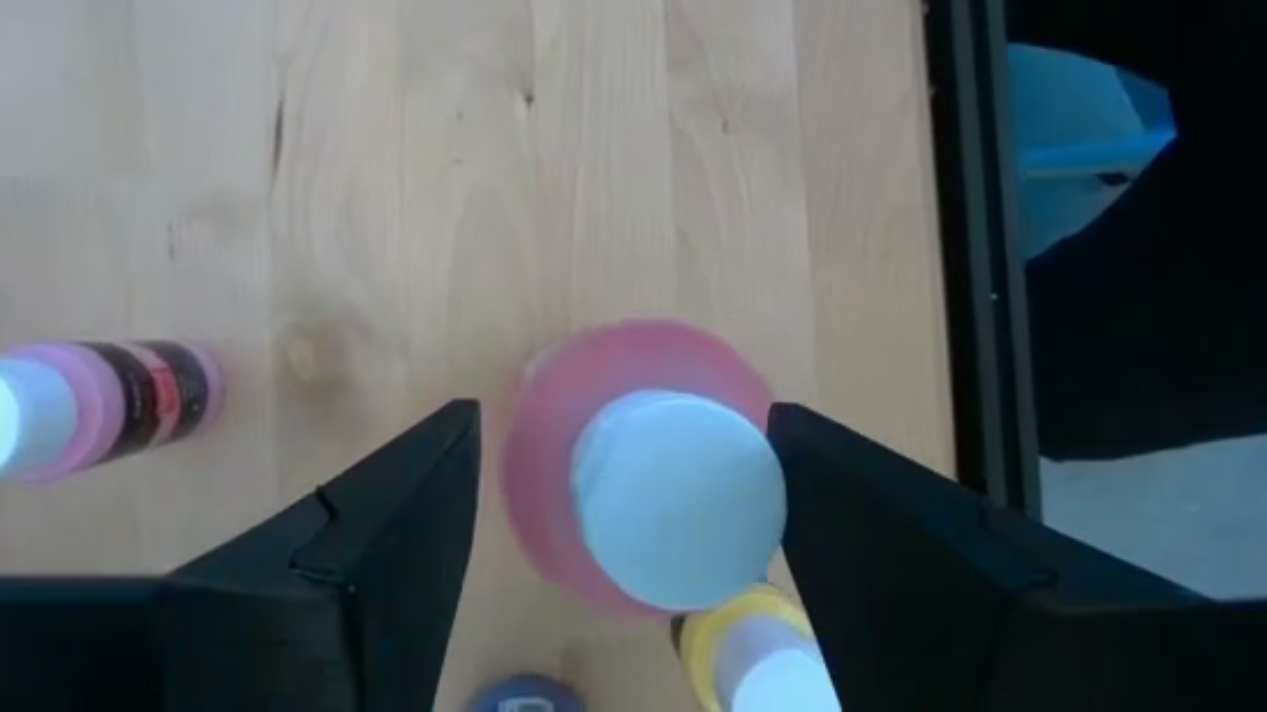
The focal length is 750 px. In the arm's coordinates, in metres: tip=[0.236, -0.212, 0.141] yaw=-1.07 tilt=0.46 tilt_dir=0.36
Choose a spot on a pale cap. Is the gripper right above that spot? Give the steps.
Pale cap: at (650, 468)
Going straight down, the gripper lands at: (621, 433)
Gap right in the image ≈ 0.002 m
Gap up in the image ≈ -0.003 m
Image right, in the arm's axes = (cos(yaw), sin(yaw)) = (cos(-1.07), sin(-1.07)) = (0.480, -0.877)
Image up, in the arm's axes = (-sin(yaw), cos(yaw)) = (0.877, 0.480)
Move = gap right × image right + gap up × image up = 0.002 × (0.480, -0.877) + (-0.003) × (0.877, 0.480) = (-0.002, -0.003) m
Target = tip + move = (0.236, -0.212) + (-0.002, -0.003) = (0.234, -0.215) m
Distance to move = √((-0.002)² + (-0.003)²) = 0.004 m
Lined up (within 0.02 m)? 0.004 < 0.02, so yes
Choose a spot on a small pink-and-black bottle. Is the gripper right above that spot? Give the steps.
Small pink-and-black bottle: at (49, 401)
Going straight down, the gripper lands at: (621, 433)
Gap right in the image ≈ -0.119 m
Gap up in the image ≈ 0.004 m
Image right, in the arm's axes = (cos(yaw), sin(yaw)) = (cos(-1.07), sin(-1.07)) = (0.480, -0.877)
Image up, in the arm's axes = (-sin(yaw), cos(yaw)) = (0.877, 0.480)
Move = gap right × image right + gap up × image up = -0.119 × (0.480, -0.877) + 0.004 × (0.877, 0.480) = (-0.054, 0.106) m
Target = tip + move = (0.236, -0.212) + (-0.054, 0.106) = (0.182, -0.106) m
Distance to move = √((-0.054)² + 0.106²) = 0.119 m
Lined up (within 0.02 m)? 0.119 ≥ 0.02, so no
